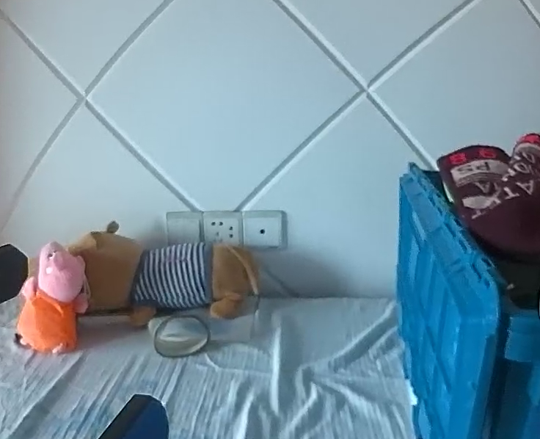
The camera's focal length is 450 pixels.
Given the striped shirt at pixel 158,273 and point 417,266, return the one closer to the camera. Closer: point 417,266
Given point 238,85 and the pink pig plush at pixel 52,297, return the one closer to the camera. Closer: the pink pig plush at pixel 52,297
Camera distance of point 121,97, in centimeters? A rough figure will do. Around 89 cm.
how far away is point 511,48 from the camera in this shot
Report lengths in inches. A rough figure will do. The depth is 33 in.
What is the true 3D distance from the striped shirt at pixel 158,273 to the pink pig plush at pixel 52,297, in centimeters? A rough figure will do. They're about 21 cm apart.
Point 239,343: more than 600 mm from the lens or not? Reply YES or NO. YES.
